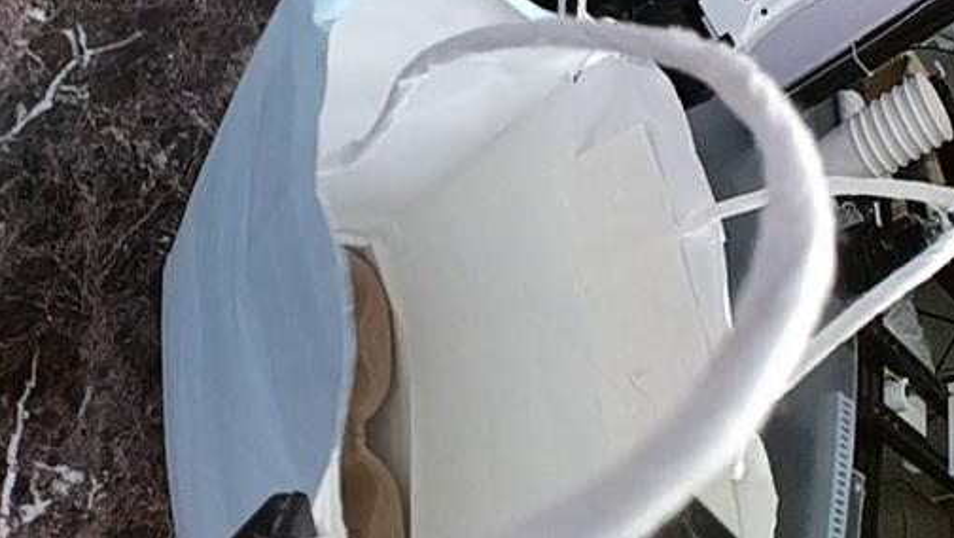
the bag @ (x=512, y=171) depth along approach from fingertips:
18.6 cm.
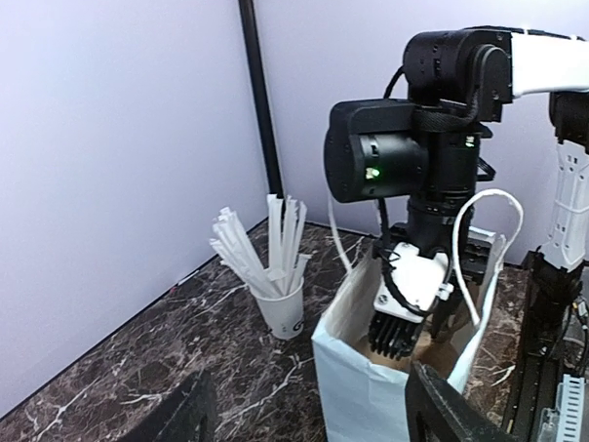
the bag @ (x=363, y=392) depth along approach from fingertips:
9.6 cm.
